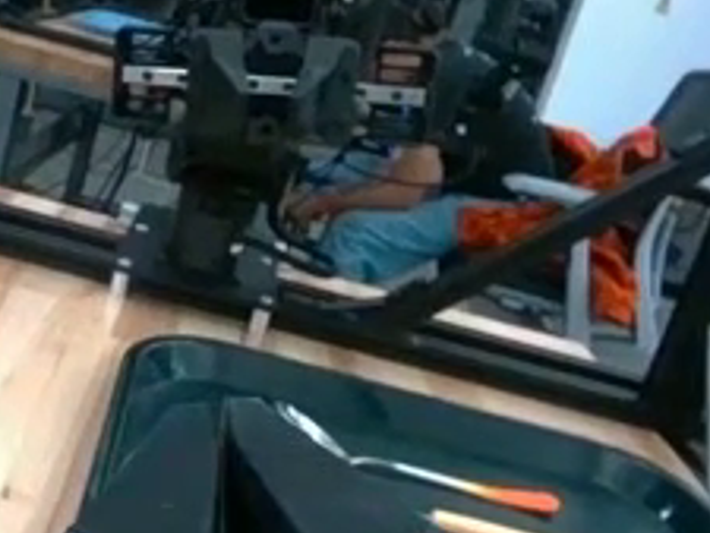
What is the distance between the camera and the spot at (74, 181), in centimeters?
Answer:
312 centimeters
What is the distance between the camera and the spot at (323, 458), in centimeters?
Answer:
9 centimeters
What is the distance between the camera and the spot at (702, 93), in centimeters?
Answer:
308 centimeters
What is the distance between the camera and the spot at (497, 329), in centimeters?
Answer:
93 centimeters
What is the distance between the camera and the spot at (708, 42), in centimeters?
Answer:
479 centimeters
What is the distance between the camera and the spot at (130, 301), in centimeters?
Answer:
74 centimeters
